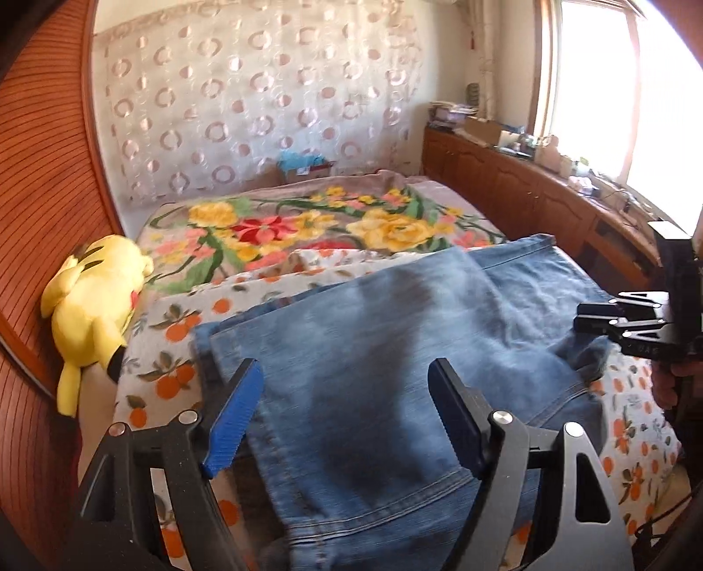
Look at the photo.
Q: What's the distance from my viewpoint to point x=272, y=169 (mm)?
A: about 1674 millimeters
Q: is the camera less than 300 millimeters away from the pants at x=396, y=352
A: yes
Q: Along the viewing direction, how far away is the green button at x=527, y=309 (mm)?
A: green button not found
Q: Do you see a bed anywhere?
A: yes
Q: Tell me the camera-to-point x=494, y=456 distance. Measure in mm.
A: about 56 millimeters
